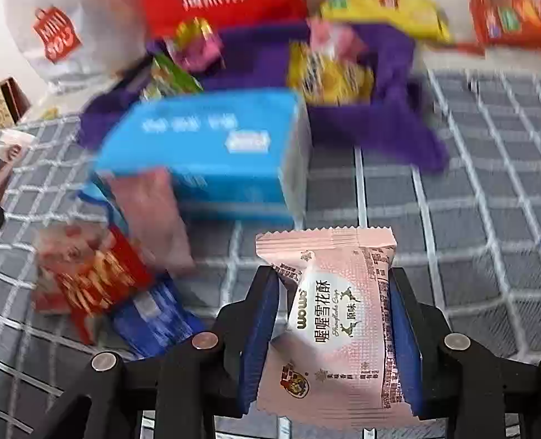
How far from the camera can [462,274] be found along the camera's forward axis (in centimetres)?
18.0

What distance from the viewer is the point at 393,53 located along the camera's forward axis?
30.9 cm

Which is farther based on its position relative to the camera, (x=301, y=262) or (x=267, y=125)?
(x=267, y=125)

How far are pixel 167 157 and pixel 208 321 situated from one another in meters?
0.106

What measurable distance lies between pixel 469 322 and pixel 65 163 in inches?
16.08

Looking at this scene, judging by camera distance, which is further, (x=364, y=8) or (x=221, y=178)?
(x=364, y=8)

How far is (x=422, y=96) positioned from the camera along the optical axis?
0.878ft

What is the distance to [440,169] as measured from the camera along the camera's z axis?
23.2cm

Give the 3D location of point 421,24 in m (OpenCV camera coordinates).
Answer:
(0.187, -0.253, 0.359)

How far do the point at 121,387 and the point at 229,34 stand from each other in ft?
1.475

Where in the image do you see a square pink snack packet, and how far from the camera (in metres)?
(333,312), 0.097 metres

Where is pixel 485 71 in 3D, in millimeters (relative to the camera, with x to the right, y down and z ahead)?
(241, -169, 309)

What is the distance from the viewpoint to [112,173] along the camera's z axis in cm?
22.7

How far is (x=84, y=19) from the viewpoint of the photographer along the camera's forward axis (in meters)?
0.393

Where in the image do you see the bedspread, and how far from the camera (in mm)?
(520, 256), 172 mm

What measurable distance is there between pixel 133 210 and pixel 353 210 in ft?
0.488

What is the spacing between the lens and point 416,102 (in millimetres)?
261

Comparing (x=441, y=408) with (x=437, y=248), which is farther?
(x=437, y=248)

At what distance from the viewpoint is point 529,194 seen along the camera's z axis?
0.199 metres
